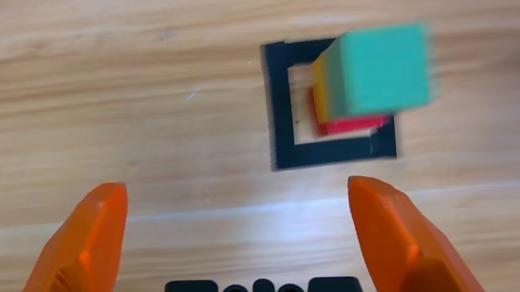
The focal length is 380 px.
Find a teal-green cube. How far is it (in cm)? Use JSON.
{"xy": [378, 65], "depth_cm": 22.1}
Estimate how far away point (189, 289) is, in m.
0.08
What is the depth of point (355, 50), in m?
0.22
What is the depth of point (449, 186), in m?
0.30
